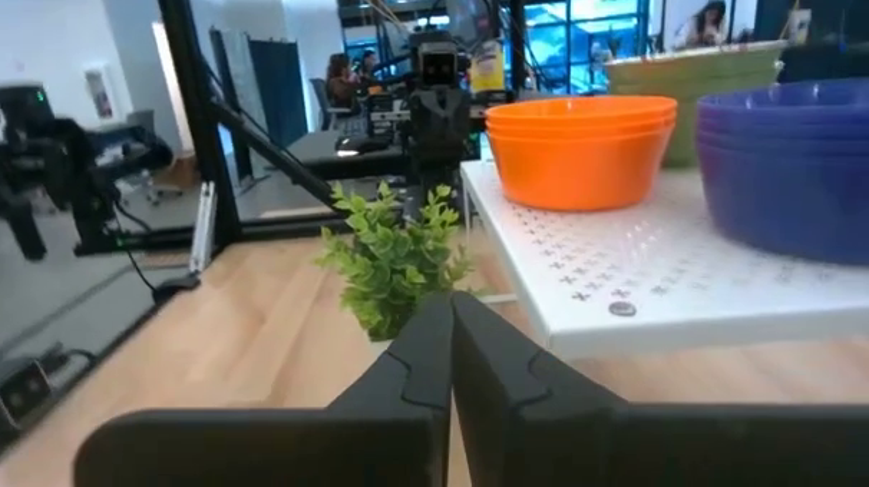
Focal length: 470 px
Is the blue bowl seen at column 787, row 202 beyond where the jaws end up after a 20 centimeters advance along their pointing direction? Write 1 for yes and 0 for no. 0
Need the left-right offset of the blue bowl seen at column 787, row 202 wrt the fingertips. right by 14.7 centimeters
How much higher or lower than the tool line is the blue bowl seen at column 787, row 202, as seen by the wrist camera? up by 0.1 centimeters
